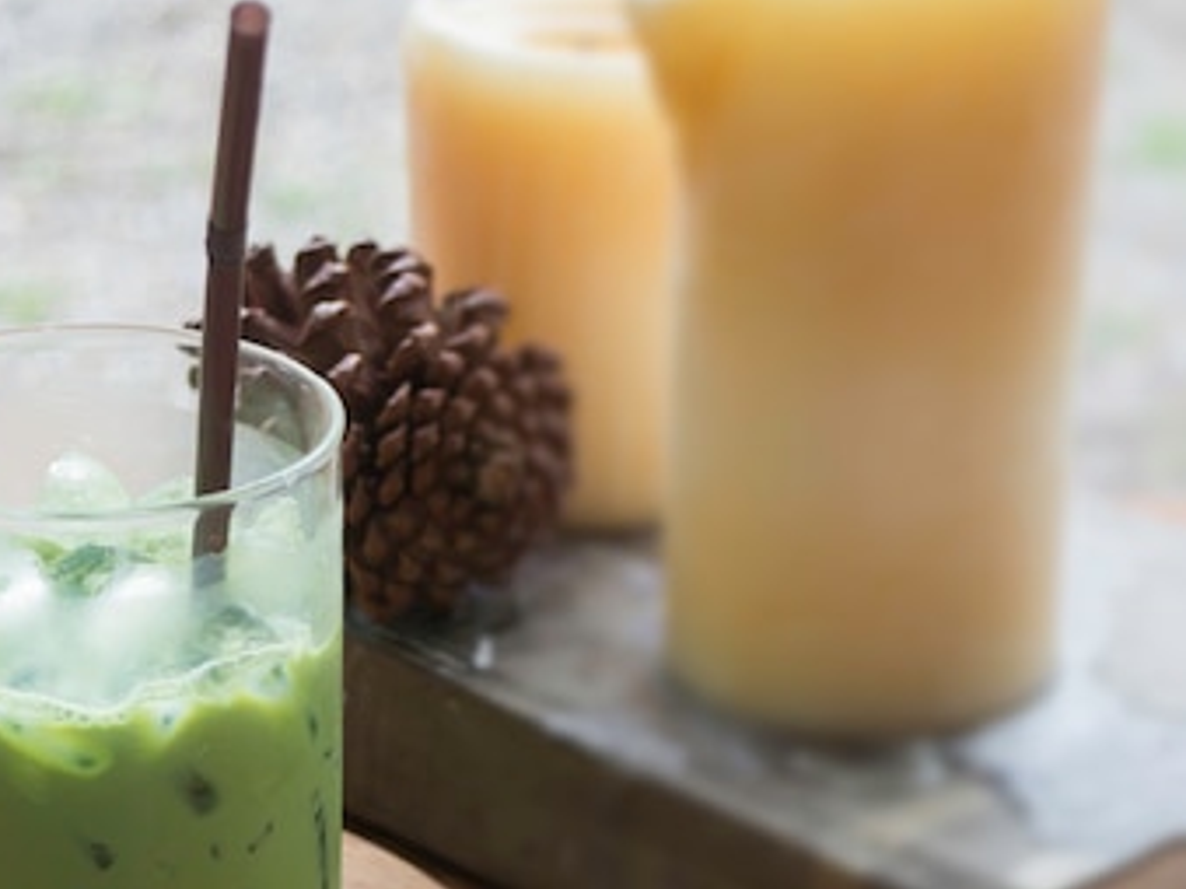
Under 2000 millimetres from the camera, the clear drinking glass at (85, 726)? yep
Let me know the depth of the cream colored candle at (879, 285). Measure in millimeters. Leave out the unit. 762
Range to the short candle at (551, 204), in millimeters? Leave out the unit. 828
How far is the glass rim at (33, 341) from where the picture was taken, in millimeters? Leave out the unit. 748
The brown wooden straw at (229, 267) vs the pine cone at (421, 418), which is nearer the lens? brown wooden straw
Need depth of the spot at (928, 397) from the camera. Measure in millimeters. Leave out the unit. 773
